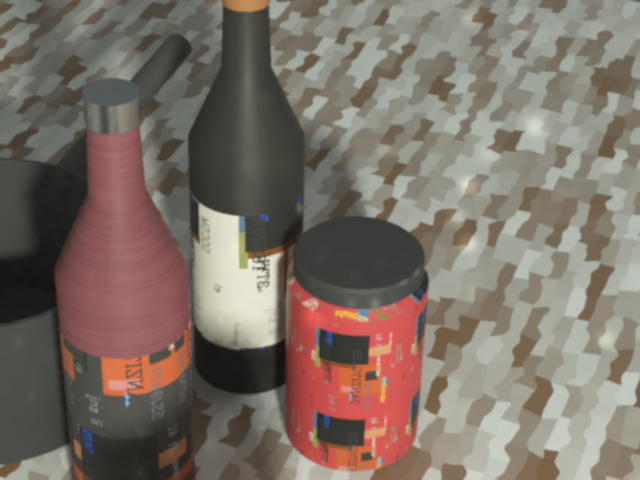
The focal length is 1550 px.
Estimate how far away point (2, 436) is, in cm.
100.5
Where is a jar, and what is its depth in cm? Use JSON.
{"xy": [355, 342], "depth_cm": 95.1}
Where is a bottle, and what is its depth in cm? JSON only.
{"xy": [124, 311], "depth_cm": 85.8}
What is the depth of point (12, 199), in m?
1.127
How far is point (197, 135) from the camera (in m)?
0.988
